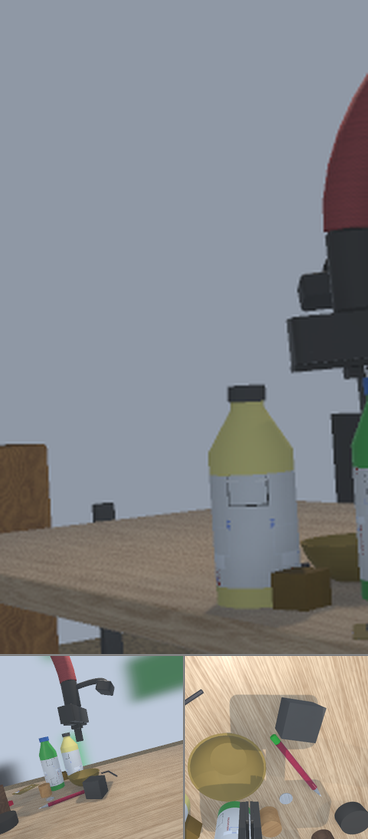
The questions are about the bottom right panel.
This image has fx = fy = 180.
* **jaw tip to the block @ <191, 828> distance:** 0.191 metres
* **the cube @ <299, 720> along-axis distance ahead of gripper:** 0.092 metres
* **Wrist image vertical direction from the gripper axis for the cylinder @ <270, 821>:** Down
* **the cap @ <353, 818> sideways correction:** Right: 0.167 metres
